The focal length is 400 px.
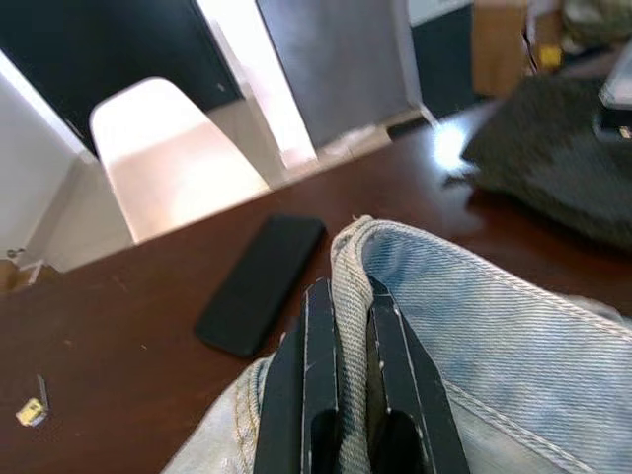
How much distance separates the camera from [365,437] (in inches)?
2.78

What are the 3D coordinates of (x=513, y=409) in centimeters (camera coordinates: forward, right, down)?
(10.8, 5.2, 4.6)

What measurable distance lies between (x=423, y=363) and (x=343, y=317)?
1.8 centimetres

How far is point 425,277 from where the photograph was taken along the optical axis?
111 millimetres

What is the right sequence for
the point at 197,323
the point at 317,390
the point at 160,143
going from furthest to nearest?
1. the point at 160,143
2. the point at 197,323
3. the point at 317,390

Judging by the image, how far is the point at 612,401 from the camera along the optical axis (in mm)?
101

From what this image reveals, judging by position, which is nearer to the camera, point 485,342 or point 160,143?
point 485,342

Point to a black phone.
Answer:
[259,284]

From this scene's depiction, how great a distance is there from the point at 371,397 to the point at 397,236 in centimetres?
4.7

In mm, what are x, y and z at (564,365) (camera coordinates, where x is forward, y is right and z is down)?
(104, 63, 33)

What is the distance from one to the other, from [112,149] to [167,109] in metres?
0.144

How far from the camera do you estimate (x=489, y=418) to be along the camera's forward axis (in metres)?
0.111

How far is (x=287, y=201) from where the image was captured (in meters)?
0.467

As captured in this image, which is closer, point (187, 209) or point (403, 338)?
point (403, 338)

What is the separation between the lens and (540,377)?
0.348ft

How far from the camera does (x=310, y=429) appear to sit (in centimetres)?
6.2

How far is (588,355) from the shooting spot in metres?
0.102

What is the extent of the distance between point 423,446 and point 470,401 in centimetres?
6.0
